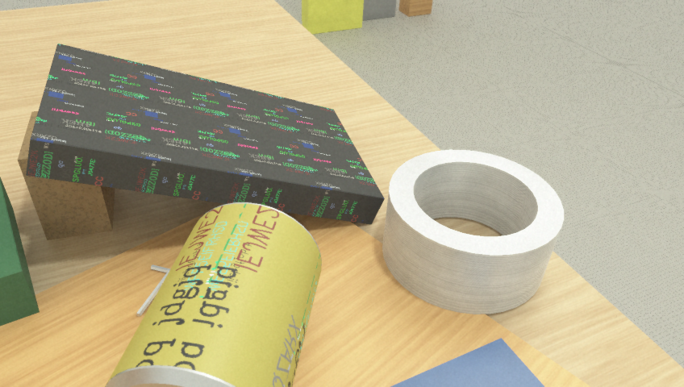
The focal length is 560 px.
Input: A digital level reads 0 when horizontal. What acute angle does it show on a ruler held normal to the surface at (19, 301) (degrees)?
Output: 0
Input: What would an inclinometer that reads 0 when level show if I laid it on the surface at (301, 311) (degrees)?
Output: 72
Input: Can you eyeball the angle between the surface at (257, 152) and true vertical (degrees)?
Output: 70
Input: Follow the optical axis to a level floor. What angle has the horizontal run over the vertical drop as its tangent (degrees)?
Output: 53
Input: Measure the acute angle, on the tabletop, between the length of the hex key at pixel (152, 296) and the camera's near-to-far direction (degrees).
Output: 14
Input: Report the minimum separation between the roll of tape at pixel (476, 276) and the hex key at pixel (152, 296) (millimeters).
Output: 133
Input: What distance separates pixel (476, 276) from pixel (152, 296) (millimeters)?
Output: 188
